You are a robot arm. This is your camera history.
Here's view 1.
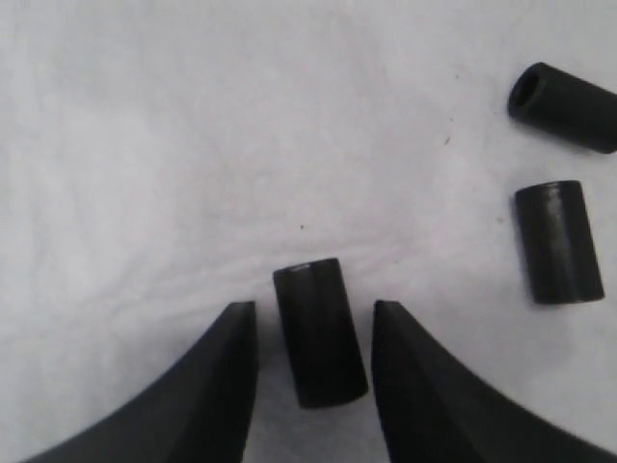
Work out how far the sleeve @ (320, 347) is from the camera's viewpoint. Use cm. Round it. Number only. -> 11
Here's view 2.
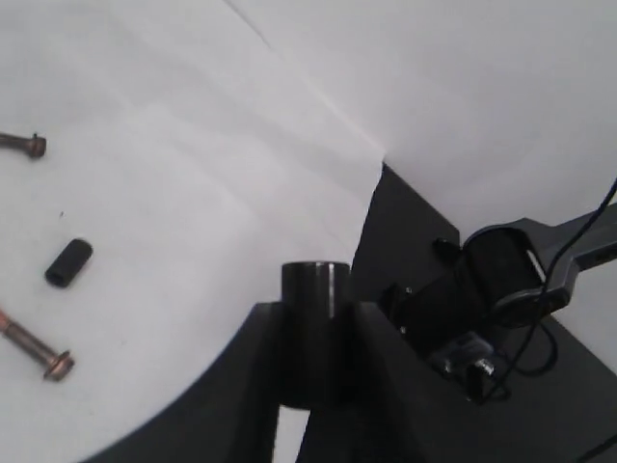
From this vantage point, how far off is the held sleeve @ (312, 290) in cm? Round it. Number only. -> 11
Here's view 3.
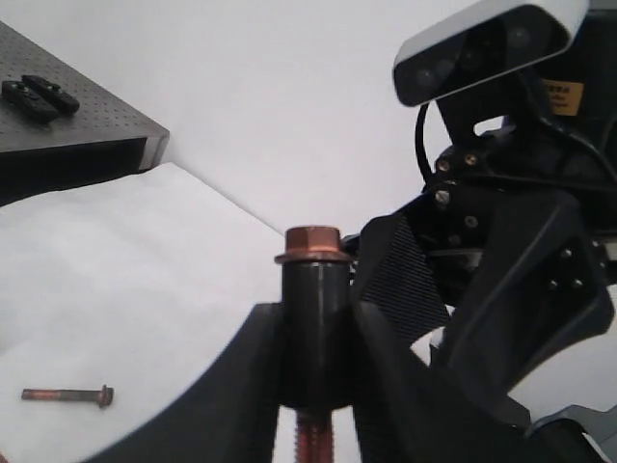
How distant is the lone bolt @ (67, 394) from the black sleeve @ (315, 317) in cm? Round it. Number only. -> 39
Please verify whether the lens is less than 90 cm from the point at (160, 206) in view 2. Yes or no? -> Yes.
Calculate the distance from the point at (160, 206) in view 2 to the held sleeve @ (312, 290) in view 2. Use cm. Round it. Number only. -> 34
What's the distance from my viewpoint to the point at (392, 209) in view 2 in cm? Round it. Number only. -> 70
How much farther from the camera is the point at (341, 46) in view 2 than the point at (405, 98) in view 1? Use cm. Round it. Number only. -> 60
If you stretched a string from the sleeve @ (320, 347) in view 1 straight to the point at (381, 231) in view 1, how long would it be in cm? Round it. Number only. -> 4
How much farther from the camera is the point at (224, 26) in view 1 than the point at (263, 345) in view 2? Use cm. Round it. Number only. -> 4
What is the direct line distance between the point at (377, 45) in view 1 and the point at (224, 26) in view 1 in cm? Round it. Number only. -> 4
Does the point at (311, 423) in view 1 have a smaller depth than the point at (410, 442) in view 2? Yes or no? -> No.
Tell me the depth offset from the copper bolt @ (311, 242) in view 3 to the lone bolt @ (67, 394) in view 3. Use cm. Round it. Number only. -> 29
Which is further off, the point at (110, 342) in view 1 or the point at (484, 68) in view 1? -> point at (484, 68) in view 1
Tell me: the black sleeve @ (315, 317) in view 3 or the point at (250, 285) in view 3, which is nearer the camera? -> black sleeve @ (315, 317) in view 3
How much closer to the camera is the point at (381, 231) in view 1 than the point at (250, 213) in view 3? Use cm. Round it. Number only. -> 76
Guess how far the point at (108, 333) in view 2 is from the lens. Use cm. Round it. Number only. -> 33
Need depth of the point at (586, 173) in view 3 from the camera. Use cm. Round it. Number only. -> 17
